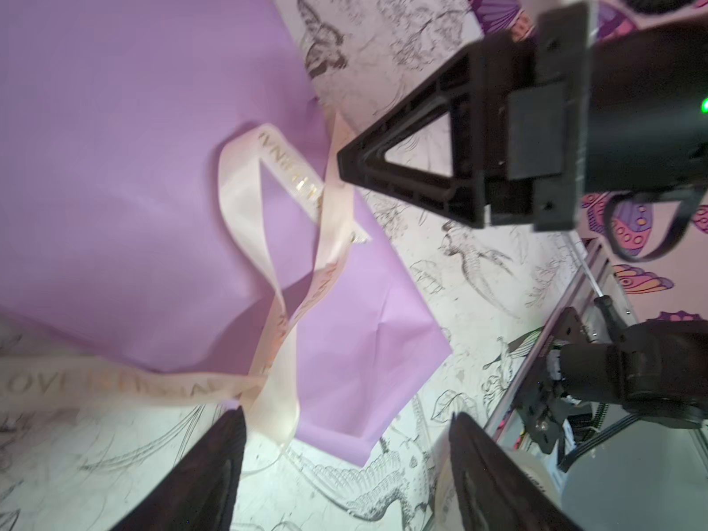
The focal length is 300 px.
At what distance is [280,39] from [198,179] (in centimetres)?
13.7

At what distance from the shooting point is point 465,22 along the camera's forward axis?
0.484m

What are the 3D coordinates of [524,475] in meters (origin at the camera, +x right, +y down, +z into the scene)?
(0.038, 0.043, 0.068)

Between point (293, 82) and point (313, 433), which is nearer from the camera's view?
point (313, 433)

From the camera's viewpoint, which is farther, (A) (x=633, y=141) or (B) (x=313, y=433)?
(B) (x=313, y=433)

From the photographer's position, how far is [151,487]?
16.7 cm

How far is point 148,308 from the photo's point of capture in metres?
0.157

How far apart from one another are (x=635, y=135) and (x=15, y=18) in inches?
10.37

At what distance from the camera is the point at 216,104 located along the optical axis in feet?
0.613

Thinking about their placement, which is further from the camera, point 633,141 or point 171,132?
point 171,132

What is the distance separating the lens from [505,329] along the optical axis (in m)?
0.369

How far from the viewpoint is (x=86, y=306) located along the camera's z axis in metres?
0.142

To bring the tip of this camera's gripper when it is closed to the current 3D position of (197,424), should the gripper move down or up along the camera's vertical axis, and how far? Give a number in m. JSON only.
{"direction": "down", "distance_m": 0.043}

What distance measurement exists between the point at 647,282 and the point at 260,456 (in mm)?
696

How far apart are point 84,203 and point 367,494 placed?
0.258 metres

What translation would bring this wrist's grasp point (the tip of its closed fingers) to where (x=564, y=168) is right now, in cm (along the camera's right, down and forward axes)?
(7.4, -7.9, 0.6)

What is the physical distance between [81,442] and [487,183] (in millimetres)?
234

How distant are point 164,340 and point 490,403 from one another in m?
0.317

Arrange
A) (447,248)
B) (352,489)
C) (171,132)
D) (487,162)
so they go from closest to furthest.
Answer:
(487,162) < (171,132) < (352,489) < (447,248)

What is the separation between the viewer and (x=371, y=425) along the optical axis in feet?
0.627

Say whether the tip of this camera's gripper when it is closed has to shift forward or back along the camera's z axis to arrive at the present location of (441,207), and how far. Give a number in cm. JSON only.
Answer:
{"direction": "forward", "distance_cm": 4.4}

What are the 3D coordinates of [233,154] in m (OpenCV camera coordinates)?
(-0.071, -0.062, 0.173)

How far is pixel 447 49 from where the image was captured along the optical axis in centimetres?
43.5

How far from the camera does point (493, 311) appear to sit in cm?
36.3

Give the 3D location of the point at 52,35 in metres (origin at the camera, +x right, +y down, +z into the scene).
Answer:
(-0.146, -0.104, 0.138)

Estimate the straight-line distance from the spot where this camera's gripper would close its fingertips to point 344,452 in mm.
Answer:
142

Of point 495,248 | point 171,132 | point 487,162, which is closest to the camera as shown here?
point 487,162
